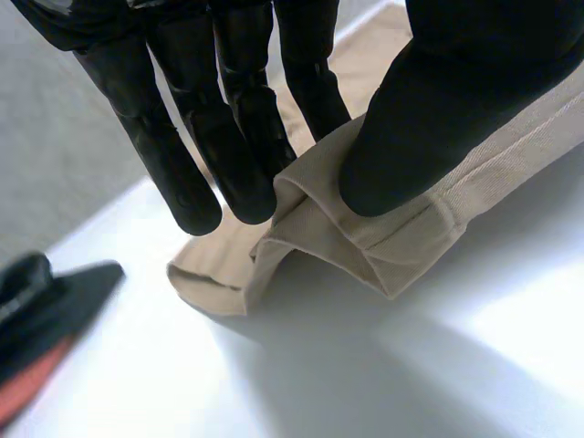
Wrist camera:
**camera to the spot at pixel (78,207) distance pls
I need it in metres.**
0.620

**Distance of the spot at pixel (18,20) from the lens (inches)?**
20.6

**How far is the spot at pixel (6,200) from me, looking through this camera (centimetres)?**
56.6

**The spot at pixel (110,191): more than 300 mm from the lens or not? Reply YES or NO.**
YES.

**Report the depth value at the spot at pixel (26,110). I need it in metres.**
0.552

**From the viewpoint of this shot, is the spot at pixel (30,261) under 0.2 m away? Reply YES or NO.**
NO.

